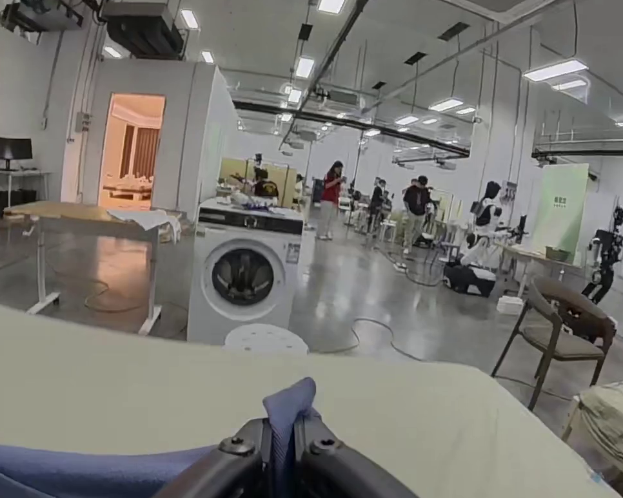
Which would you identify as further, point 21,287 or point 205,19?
point 205,19

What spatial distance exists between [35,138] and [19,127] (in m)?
0.403

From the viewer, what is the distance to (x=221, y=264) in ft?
6.842

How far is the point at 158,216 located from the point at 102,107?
576.1cm

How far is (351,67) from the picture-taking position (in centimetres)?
915.7

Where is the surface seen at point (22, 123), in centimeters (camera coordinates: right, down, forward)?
(-501.0, -227.4, 484.4)

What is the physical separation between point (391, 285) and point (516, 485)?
158.34 inches

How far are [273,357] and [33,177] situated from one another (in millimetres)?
6676

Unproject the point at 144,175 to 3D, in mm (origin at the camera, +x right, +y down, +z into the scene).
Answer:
(-3393, -1533, 6907)

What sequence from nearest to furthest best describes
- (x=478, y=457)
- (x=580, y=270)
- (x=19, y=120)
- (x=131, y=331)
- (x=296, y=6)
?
(x=478, y=457) → (x=131, y=331) → (x=580, y=270) → (x=19, y=120) → (x=296, y=6)

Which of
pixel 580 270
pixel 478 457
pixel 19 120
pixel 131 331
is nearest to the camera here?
pixel 478 457

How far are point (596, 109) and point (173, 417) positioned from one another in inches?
447.23

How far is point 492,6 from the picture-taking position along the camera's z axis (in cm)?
298.9

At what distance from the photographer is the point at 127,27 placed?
4714 mm

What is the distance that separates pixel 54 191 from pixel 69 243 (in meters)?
2.386

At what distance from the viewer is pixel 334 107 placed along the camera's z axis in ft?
27.041

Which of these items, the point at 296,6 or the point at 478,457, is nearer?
the point at 478,457

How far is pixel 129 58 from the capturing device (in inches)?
231.98

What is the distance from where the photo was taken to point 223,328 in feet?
6.683

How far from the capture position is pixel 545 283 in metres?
2.154

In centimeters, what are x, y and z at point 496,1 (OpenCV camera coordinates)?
(188.8, -250.5, 286.8)

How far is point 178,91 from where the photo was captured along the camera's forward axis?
6239 mm

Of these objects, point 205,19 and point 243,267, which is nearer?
point 243,267
